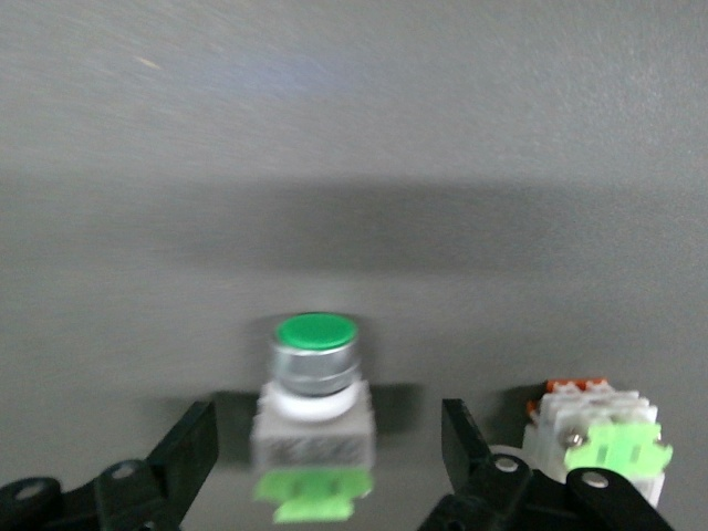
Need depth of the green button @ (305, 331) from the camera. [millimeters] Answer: 140 millimeters.
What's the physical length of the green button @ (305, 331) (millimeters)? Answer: 26 millimeters.
